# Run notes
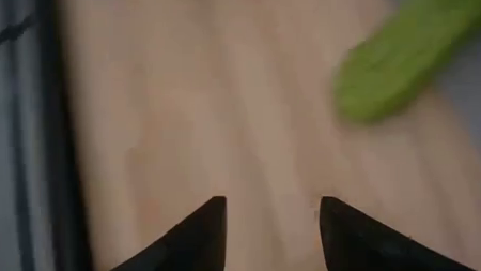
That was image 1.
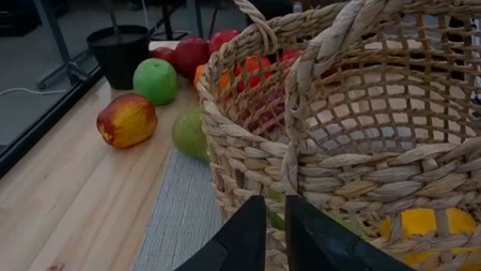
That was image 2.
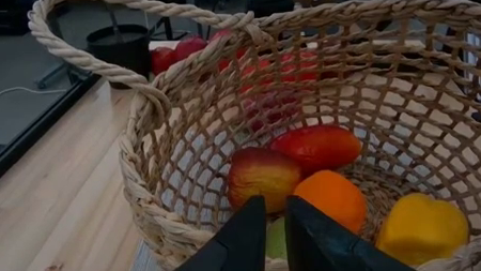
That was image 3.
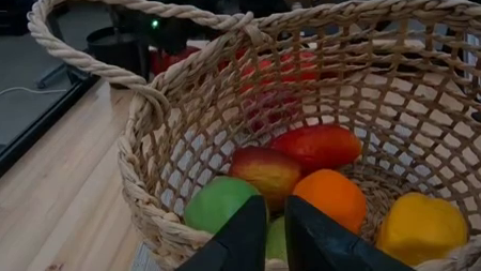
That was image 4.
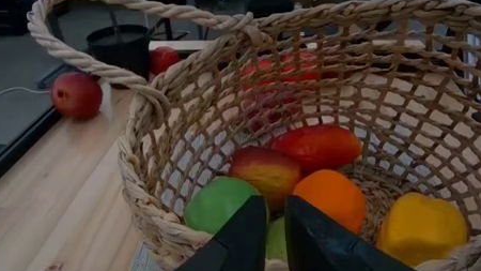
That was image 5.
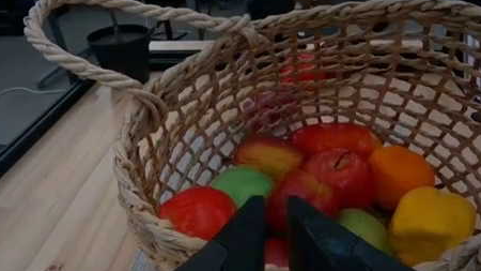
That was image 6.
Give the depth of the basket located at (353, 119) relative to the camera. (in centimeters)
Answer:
38.4 cm.
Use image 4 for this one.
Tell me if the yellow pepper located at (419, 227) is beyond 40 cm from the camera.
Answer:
No.
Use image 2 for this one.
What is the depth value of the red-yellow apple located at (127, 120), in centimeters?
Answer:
Approximately 51.9 cm.
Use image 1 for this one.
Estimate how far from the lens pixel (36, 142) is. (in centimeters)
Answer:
Around 26.5 cm.
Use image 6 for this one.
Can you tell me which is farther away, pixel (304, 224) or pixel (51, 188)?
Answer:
Pixel (51, 188) is further.
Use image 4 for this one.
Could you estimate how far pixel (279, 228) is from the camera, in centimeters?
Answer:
Looks like 29.4 cm.
